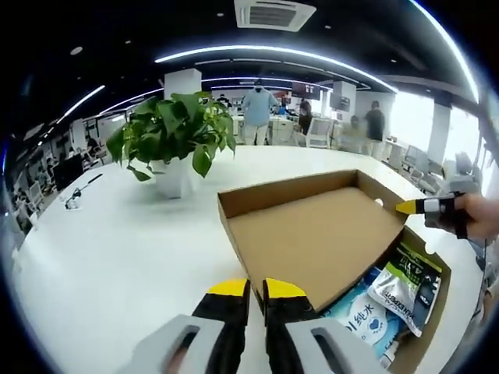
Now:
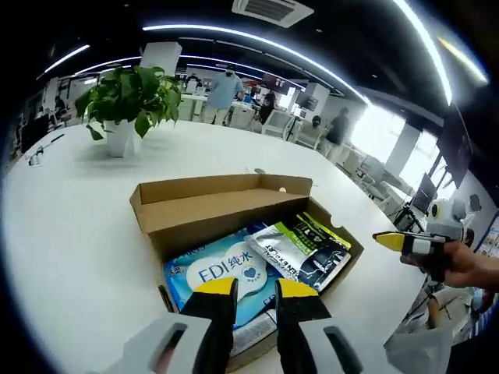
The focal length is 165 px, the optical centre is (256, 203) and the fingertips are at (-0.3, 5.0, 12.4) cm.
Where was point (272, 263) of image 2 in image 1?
[390, 309]
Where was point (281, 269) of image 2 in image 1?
[398, 312]
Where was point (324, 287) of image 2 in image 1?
[428, 320]
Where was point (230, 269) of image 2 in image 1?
[357, 327]
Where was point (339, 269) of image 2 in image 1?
[435, 297]
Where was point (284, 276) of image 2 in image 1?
[403, 319]
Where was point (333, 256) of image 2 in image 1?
[432, 286]
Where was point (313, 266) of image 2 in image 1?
[421, 302]
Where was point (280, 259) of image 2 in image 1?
[397, 303]
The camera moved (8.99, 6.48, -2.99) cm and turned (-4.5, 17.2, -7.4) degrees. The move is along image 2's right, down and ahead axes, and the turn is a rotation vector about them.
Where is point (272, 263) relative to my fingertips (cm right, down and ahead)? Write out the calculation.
In image 1: (390, 309)
Lens distortion: too large to triangulate
Depth ≈ 19.6 cm
Right of the camera ≈ 2.0 cm
Down from the camera ≈ 7.6 cm
Offset = (right, down, depth) - fingertips = (2.0, 7.6, 19.6) - (-0.3, 5.0, 12.4) = (2.3, 2.6, 7.2) cm
Between the fingers? no
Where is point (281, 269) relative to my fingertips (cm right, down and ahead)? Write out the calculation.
In image 1: (398, 312)
Lens distortion: too large to triangulate
Depth ≈ 19.2 cm
Right of the camera ≈ 3.0 cm
Down from the camera ≈ 8.2 cm
Offset = (right, down, depth) - fingertips = (3.0, 8.2, 19.2) - (-0.3, 5.0, 12.4) = (3.3, 3.2, 6.8) cm
Between the fingers? no
